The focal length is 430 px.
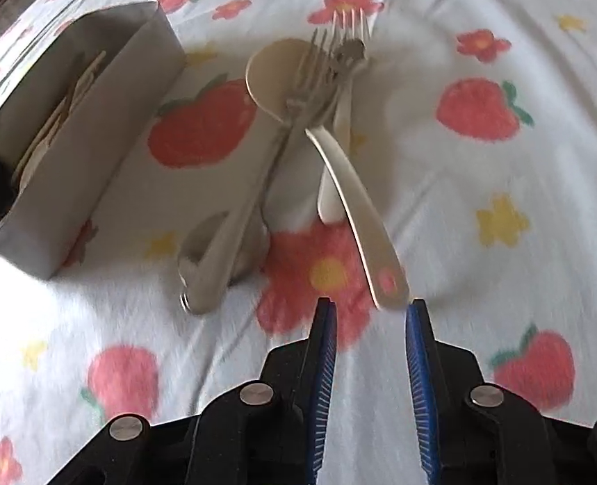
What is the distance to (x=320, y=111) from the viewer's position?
0.225 metres

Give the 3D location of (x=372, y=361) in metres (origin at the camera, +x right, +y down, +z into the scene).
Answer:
(0.029, 0.048, 0.166)

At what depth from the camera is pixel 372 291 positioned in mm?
172

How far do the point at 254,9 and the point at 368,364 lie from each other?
11.62 inches

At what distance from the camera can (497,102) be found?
0.686 ft

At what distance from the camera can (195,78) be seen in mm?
290

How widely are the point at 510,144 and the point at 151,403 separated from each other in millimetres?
217

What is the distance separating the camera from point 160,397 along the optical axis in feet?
0.601

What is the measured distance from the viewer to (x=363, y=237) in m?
0.175

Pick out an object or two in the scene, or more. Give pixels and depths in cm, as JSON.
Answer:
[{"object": "fork", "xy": [297, 101], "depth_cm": 23.0}, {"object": "tray", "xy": [96, 129], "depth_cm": 24.0}, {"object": "pale spoon", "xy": [353, 192], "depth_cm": 18.4}]

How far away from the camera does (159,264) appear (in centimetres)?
21.8

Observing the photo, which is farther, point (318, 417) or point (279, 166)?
point (279, 166)

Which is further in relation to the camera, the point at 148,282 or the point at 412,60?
the point at 412,60

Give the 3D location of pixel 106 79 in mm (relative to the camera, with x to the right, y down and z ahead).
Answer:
(-124, -97, 236)

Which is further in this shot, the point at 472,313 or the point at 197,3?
the point at 197,3

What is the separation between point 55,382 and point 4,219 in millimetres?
91

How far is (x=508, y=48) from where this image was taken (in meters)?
0.227

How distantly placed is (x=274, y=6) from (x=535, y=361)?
0.317 m
